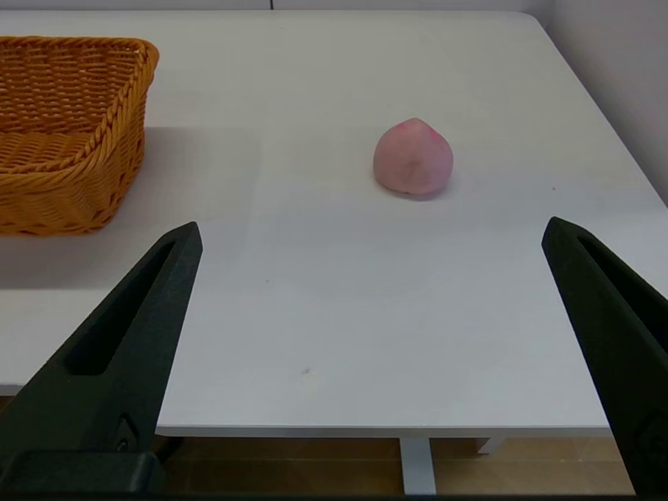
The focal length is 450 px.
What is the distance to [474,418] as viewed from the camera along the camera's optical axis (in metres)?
0.27

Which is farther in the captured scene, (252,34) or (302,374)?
(252,34)

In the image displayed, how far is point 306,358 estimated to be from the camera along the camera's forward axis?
0.913ft

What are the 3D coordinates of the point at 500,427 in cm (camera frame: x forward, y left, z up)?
(26.4, -9.8, -10.4)

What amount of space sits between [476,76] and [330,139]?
0.810 ft

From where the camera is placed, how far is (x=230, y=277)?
1.027 feet

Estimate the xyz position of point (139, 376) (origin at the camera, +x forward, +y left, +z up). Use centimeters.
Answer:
(8.0, 3.7, -2.4)

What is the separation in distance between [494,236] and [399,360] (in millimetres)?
149

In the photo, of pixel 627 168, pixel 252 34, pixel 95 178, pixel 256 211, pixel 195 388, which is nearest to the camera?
pixel 195 388

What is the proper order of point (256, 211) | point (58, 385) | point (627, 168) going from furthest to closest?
point (627, 168) > point (256, 211) > point (58, 385)

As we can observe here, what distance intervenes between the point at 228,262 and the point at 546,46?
591 millimetres

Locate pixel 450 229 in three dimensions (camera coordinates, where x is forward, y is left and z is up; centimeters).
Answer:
(37.4, -9.4, 1.7)

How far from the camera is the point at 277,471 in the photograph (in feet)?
2.39

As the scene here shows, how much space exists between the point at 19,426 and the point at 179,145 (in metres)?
0.38

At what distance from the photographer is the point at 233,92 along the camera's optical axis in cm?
48.2

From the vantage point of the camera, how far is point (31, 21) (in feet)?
1.86

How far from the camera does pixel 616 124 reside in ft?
1.81

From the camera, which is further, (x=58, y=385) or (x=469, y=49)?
(x=469, y=49)

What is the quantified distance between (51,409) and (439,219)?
1.132 feet

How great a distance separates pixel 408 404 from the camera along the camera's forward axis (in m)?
0.27

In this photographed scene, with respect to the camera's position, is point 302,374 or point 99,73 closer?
point 302,374

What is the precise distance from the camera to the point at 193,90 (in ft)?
1.57

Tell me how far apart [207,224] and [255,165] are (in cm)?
8.2
